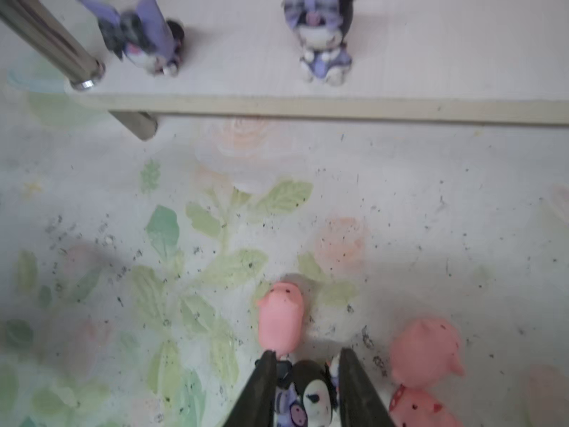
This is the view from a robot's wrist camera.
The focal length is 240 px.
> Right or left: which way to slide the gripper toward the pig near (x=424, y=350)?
right
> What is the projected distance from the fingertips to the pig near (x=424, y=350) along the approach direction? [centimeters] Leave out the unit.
3.4
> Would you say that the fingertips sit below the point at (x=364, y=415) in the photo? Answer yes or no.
no
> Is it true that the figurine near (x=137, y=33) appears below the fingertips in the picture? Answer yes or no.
no
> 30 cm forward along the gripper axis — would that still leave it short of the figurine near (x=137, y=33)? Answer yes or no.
no
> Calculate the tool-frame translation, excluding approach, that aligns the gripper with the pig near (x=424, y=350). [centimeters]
right: 7.1; down: 3.9
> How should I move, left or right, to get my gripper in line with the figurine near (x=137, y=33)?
left
